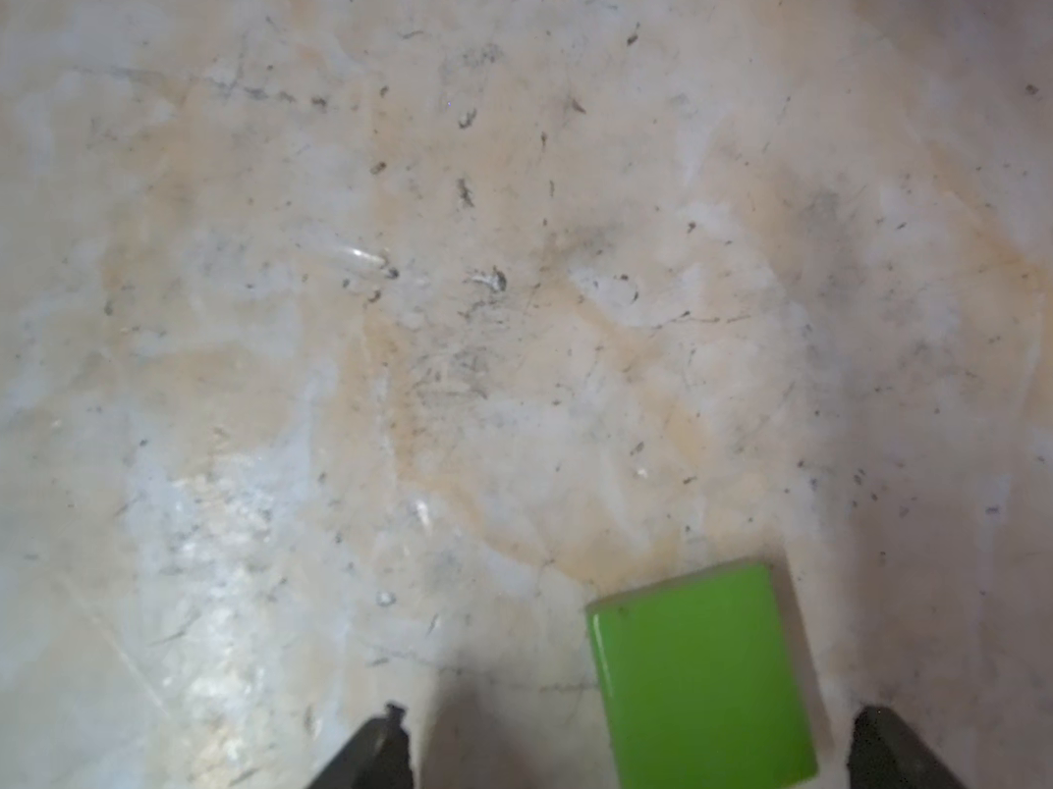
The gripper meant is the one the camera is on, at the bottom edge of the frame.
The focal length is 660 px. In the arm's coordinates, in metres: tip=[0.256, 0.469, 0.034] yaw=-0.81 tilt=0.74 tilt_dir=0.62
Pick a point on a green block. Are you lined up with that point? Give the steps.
Green block: at (702, 695)
Where the gripper would land if lowered vertically: (621, 770)
Error right in the image ≈ 0.012 m
Error up in the image ≈ 0.009 m
Image right, in the arm's axes = (cos(yaw), sin(yaw)) = (cos(-0.81), sin(-0.81)) = (0.689, -0.724)
Image up, in the arm's axes = (-sin(yaw), cos(yaw)) = (0.724, 0.689)
Move = error right × image right + error up × image up = 0.012 × (0.689, -0.724) + 0.009 × (0.724, 0.689) = (0.015, -0.002) m
Goal = tip + move = (0.256, 0.469) + (0.015, -0.002) = (0.271, 0.467) m
Distance to move = √(0.015² + (-0.002)²) = 0.015 m
Lined up (within 0.02 m)? 0.015 < 0.02, so yes
